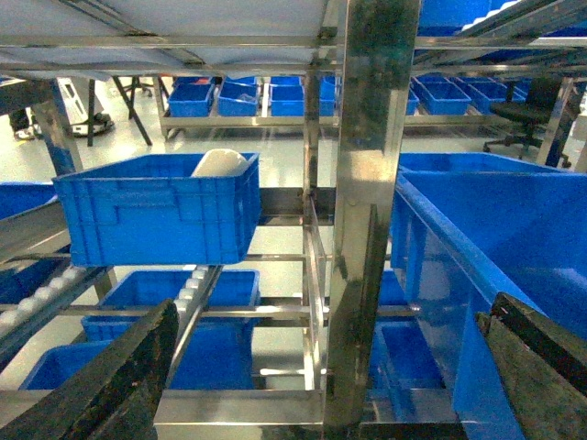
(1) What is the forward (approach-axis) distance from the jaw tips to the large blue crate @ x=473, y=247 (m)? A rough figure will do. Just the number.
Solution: 0.19
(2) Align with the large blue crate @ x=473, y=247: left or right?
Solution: right
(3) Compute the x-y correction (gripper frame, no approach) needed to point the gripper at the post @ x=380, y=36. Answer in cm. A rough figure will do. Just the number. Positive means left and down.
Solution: (-3, -6)
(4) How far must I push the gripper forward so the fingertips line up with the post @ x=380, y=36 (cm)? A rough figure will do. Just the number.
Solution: 14
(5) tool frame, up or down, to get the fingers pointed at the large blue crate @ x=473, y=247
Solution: down
